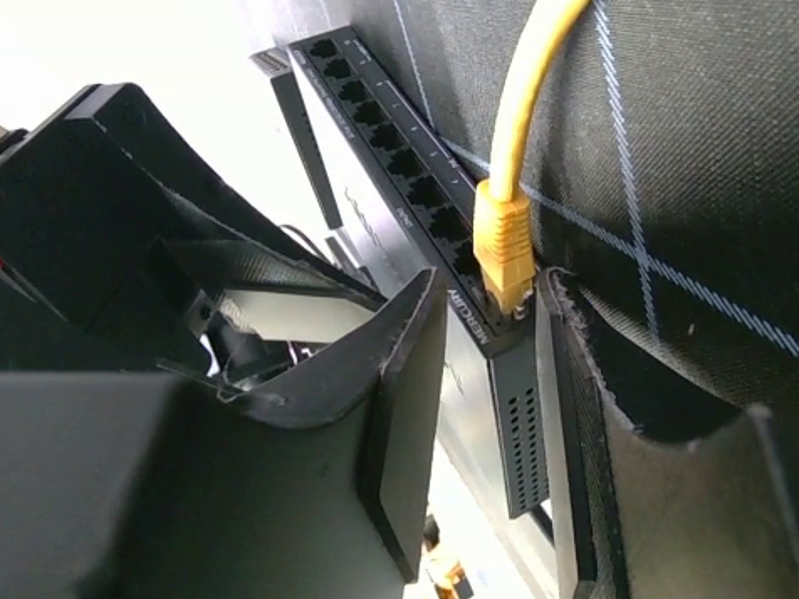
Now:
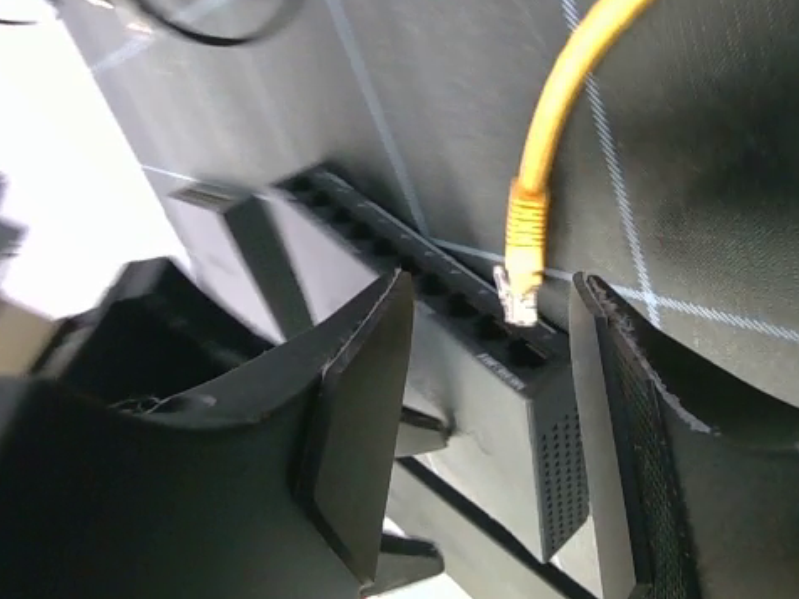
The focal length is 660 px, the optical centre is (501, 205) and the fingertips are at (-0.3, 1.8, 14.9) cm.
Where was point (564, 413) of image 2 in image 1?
[525, 389]
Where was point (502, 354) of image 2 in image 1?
[474, 293]
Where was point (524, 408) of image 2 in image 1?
[487, 365]
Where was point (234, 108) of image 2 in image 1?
out of view
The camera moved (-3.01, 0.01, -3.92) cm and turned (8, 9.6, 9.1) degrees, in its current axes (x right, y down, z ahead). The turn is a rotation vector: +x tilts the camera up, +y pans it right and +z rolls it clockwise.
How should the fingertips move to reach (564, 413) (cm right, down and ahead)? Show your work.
Same point in image 1: (525, 389)
Lens distortion: small
With the camera's turn undone = (525, 389) rotated by (-8, -9.6, -9.1) degrees = (451, 496)
Shift in x = 451 - 564 = -113 px
Pixels from centre = 451 - 501 = -50 px
Depth = (focal length · move right - pixels from centre · move ahead) / shift = (660 · (-3.01) - (-50) · (-3.92)) / (-113) = (-1986.6 - 196) / (-113) = -2182.6 / (-113) = 19.3 cm
Right of the camera = (x - centre x) · depth / focal length = (564 - 501) · 19.3 / 660 = 1.8 cm
Down from the camera = (y - centre y) · depth / focal length = (413 - 205) · 19.3 / 660 = 6.1 cm
Offset = (right, down, depth) - fingertips = (1.8, 6.1, 19.3) - (-0.3, 1.8, 14.9) = (2.1, 4.3, 4.4) cm
Between the fingers? no
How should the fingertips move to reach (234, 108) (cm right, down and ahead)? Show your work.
Same point in image 1: out of view, so can't triangulate
Estimated depth ≈ 35.1 cm
Right of the camera = (x - centre x) · depth / focal length = (234 - 501) · 35.1 / 660 = -14.2 cm
Down from the camera = (y - centre y) · depth / focal length = (108 - 205) · 35.1 / 660 = -5.2 cm
Offset = (right, down, depth) - fingertips = (-14.2, -5.2, 35.1) - (-0.3, 1.8, 14.9) = (-13.9, -7.0, 20.2) cm
Between the fingers? no
